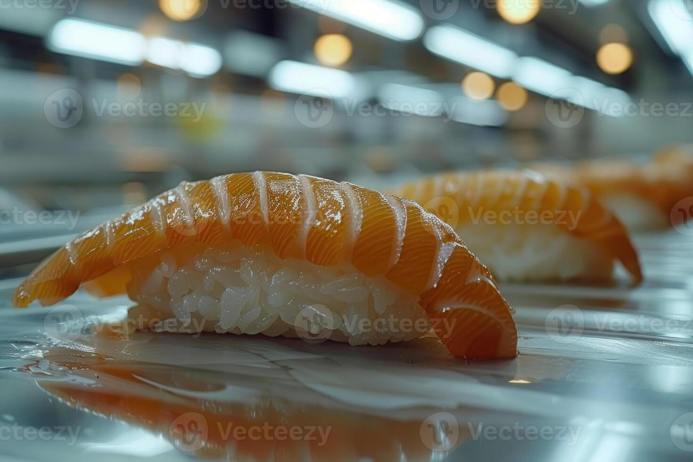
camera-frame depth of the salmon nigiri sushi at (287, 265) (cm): 13.9
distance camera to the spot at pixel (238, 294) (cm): 14.0
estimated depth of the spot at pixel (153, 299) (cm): 14.8
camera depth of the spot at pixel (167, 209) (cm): 13.9
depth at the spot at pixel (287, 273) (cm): 13.9
